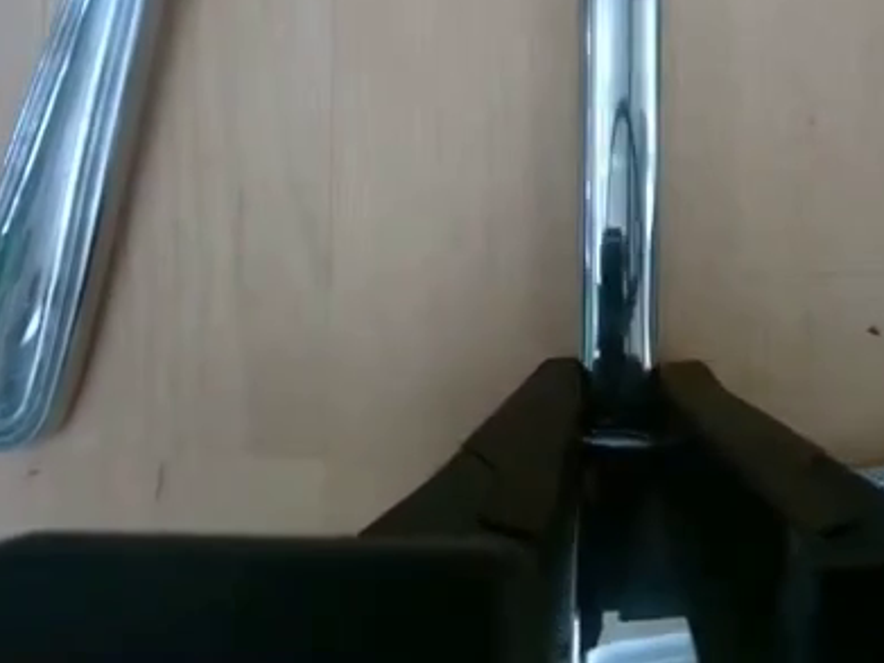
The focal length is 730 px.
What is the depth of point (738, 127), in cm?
9.0
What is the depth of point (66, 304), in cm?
9.5
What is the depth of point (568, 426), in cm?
8.2
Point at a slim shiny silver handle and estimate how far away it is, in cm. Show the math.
Pixel: (26, 308)
Opposite edges: (17, 131), (127, 159)
Apparent size = √((127 - 17)² + (159 - 131)²) = 114 px
Real size ≈ 1.5 cm
Distance = focal length × real size / apparent size = 730 × 1.5 / 114 = 9.6 cm
